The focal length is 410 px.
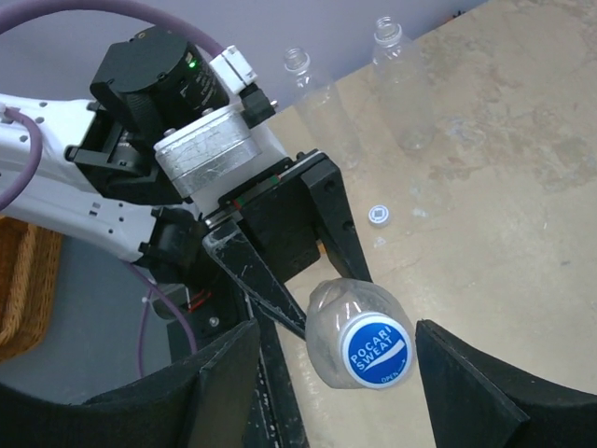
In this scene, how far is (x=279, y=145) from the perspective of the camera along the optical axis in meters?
0.245

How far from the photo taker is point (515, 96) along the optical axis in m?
0.578

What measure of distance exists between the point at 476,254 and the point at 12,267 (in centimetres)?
83.2

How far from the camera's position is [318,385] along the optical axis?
0.508 meters

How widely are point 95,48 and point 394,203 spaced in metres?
0.493

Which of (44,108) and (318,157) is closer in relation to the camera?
(318,157)

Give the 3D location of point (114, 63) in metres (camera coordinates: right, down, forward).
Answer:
(-0.113, -0.099, 0.263)

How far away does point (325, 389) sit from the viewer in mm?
501

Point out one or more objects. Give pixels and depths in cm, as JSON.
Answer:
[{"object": "white cap", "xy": [379, 215], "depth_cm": 57.6}, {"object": "blue cap", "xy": [377, 350], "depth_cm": 16.6}]

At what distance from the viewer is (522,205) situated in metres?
0.500

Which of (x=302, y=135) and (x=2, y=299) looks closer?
(x=302, y=135)

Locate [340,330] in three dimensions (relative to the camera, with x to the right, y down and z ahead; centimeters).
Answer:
(2.0, 5.0, 18.8)

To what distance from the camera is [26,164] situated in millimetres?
339

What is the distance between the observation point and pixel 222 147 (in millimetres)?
187

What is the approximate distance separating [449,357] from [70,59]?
70.4cm

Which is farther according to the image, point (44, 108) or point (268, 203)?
point (44, 108)

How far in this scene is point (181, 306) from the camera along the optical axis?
63.1 centimetres

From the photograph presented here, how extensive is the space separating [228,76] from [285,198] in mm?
79
